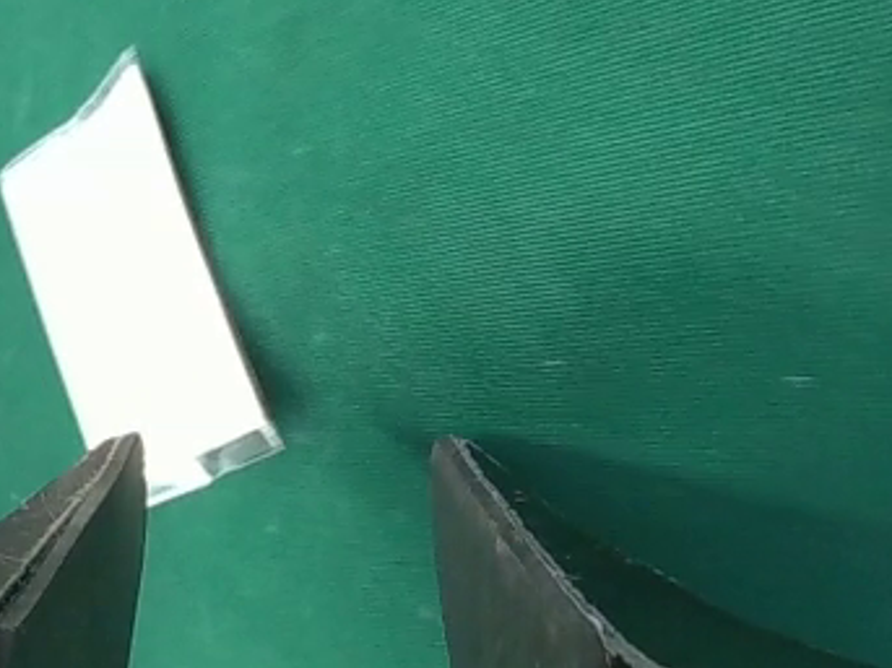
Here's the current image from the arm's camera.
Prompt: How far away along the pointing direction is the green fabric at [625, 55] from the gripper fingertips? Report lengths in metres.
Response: 0.022 m

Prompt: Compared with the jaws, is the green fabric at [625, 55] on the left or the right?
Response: right

